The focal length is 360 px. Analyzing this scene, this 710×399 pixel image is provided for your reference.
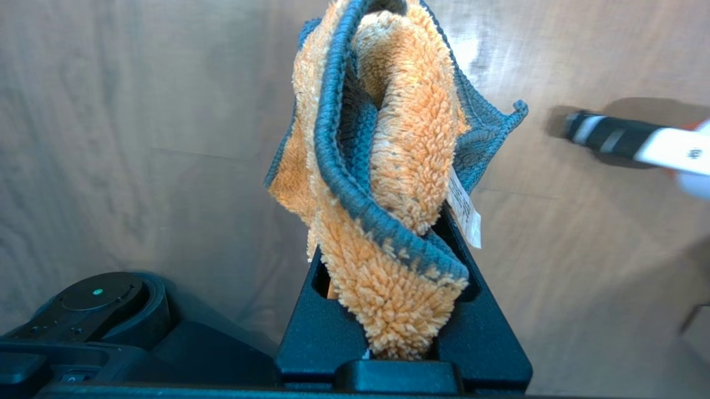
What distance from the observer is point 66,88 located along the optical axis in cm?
41.6

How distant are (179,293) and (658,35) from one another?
2.171 feet

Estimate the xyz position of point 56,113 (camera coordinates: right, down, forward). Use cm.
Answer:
(-36.3, -10.5, 42.8)

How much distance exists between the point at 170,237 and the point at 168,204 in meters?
0.05

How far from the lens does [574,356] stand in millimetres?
517

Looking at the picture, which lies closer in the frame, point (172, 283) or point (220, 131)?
point (220, 131)

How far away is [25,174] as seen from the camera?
45.9 centimetres

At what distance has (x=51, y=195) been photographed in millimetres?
469

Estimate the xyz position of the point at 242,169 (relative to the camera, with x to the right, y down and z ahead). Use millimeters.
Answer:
(-141, -38, 443)

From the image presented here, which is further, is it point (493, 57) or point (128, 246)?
point (128, 246)

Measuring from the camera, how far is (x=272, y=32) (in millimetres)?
381

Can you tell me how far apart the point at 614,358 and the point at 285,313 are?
48.5 centimetres

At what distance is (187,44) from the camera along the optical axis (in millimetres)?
391

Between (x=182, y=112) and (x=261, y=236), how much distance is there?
0.18 meters

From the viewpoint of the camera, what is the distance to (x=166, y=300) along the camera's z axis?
0.48m

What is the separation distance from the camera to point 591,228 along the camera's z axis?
444 millimetres

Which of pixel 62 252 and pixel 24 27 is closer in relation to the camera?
pixel 24 27

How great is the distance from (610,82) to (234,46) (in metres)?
0.41

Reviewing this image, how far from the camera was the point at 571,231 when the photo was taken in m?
0.45

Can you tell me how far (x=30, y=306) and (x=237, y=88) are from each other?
48.2cm

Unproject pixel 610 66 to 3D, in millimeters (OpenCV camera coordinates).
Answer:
(269, -142, 376)
